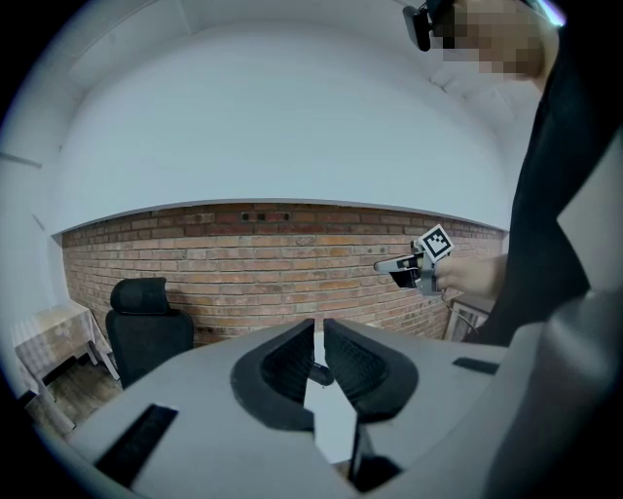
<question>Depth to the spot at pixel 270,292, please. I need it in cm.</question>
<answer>69.5 cm.</answer>
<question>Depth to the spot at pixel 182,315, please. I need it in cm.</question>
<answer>48.3 cm.</answer>
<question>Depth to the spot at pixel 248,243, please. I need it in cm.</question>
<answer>66.2 cm.</answer>
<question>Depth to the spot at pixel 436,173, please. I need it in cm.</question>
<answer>70.1 cm.</answer>
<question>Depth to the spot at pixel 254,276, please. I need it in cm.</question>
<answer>67.6 cm.</answer>
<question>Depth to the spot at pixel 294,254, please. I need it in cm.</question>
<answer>70.9 cm.</answer>
